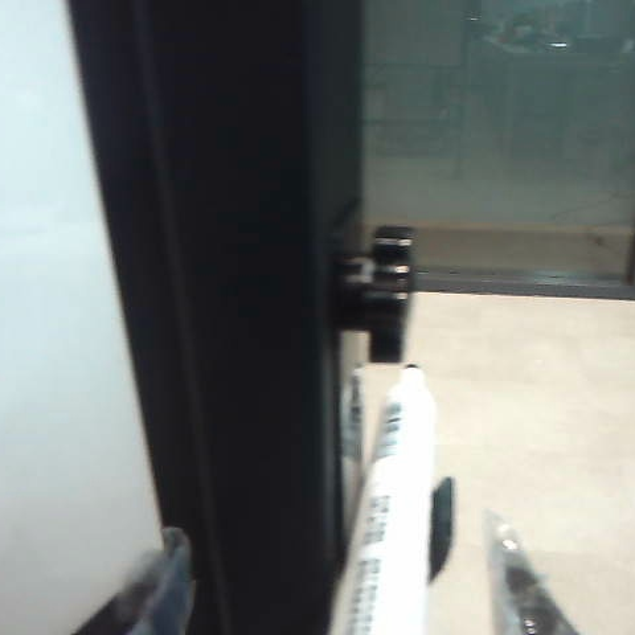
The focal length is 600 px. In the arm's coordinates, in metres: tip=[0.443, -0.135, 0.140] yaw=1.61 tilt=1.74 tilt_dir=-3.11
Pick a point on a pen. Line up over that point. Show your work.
Pen: pixel (393, 496)
Spot straight below the gripper: (337, 549)
Error right in the picture ~ 0.009 m
Error up in the picture ~ 0.019 m
Picture right, in the arm's axes = (cos(yaw), sin(yaw)) = (cos(1.61), sin(1.61)) = (-0.039, 0.999)
Picture up, in the arm's axes = (-sin(yaw), cos(yaw)) = (-0.999, -0.039)
Move = error right * picture right + error up * picture up = 0.009 * (-0.039, 0.999) + 0.019 * (-0.999, -0.039) = (-0.019, 0.008) m
New position = tip + move = (0.443, -0.135) + (-0.019, 0.008) = (0.424, -0.127) m
Distance to move = sqrt((-0.019)**2 + 0.008**2) = 0.021 m
Lined up already (within 0.02 m)? 0.021 >= 0.02, so no
